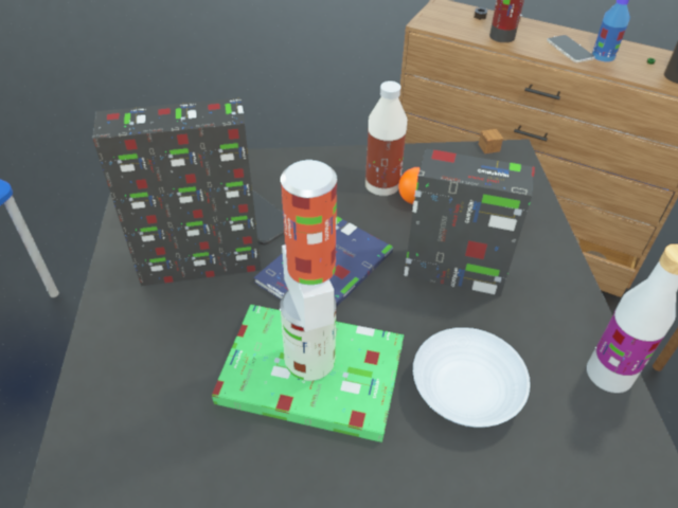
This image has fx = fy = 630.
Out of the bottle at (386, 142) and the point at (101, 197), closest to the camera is the bottle at (386, 142).
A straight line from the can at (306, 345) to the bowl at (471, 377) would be 9.4 inches long.
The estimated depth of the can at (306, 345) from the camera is 29.2 inches.
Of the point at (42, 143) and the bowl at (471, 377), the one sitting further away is the point at (42, 143).
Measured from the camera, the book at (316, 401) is 30.8 inches away.
